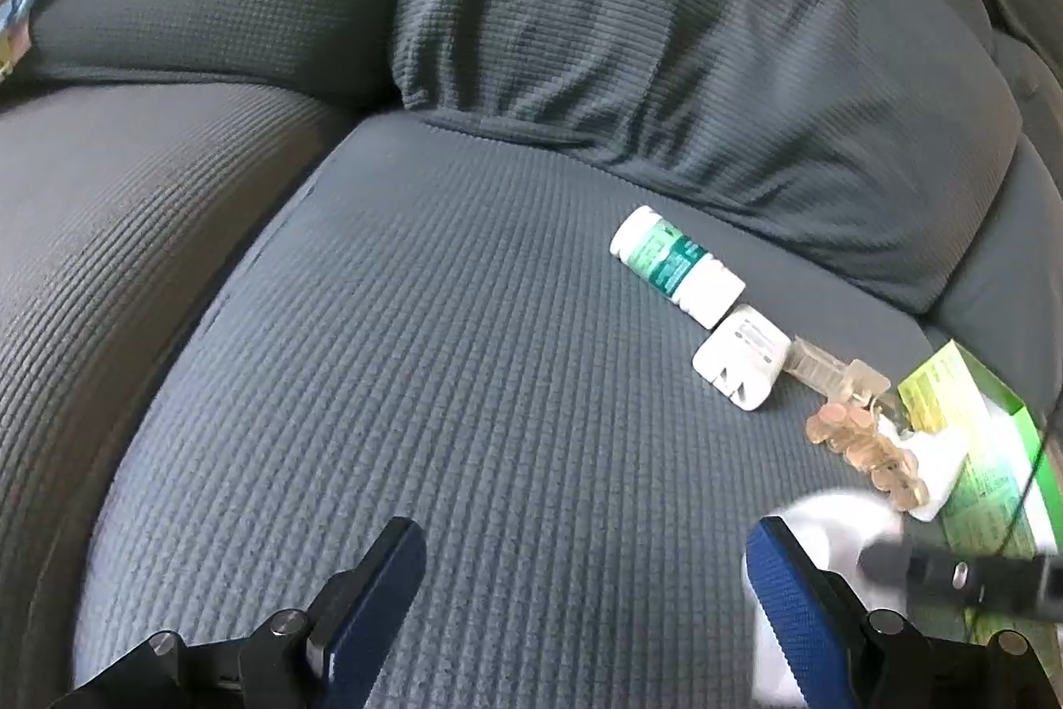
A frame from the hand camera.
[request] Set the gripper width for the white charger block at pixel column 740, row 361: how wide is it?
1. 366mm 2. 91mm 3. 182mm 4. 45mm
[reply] 4.
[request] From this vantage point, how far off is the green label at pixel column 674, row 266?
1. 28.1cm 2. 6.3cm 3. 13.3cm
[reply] 1.
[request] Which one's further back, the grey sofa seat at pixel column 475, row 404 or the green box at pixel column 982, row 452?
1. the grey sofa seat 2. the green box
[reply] 2.
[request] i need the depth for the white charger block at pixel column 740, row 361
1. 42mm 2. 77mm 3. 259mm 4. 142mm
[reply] 3.
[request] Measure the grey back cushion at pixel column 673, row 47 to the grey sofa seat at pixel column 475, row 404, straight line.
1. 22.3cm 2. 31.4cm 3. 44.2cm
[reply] 2.
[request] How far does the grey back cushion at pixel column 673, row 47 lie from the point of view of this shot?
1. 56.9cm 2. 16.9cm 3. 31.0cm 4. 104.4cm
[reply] 3.
